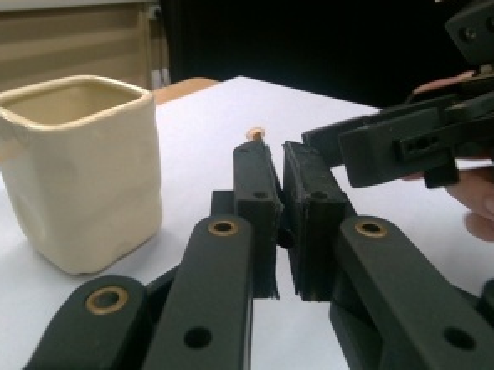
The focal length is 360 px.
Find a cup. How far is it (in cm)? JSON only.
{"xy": [71, 124], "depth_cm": 18.6}
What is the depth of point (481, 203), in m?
0.189
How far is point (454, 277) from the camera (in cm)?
25.2
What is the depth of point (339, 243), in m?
0.076
